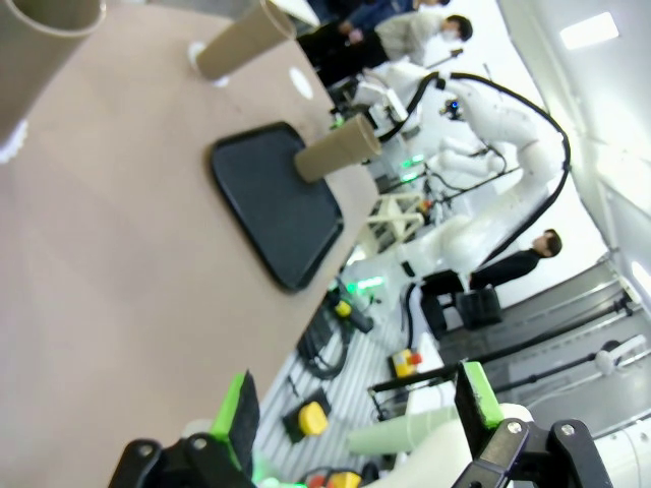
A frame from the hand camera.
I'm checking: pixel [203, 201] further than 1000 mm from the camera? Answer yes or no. No
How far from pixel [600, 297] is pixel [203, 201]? 4434 mm
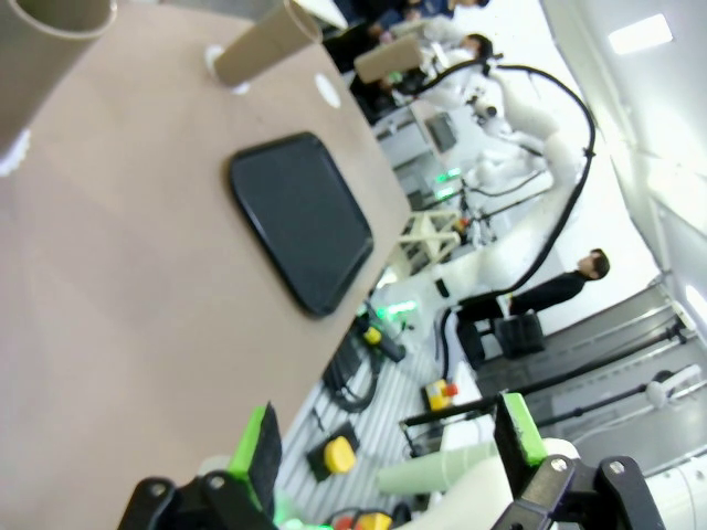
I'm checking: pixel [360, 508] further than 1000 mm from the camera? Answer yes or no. No
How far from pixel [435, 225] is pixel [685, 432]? 2697 mm
